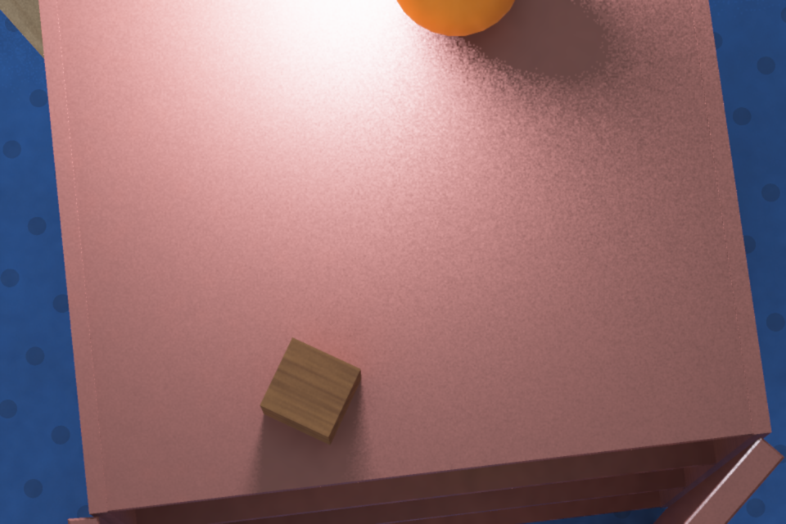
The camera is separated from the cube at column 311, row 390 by 1.111 meters.
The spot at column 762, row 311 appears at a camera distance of 1.567 meters.
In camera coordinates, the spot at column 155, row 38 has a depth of 1.173 meters.
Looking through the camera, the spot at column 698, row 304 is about 1.151 meters away.
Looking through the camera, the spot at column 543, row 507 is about 1.538 meters away.
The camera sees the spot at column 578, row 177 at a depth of 1.162 meters.
